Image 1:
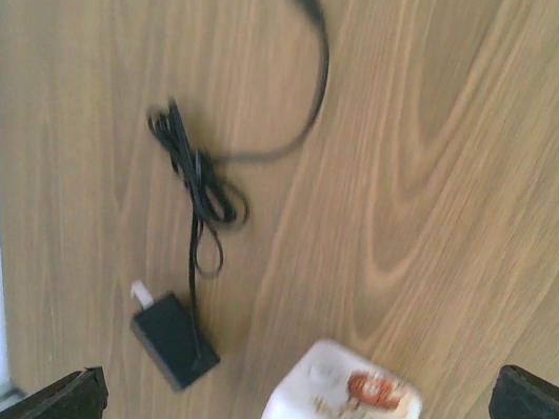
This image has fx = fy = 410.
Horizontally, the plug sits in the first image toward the left.
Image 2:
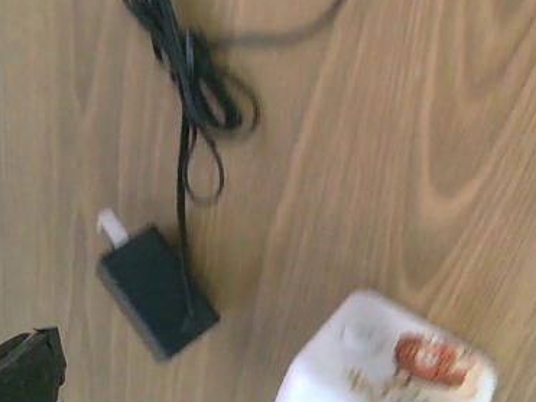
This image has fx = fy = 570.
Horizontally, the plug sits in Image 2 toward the left.
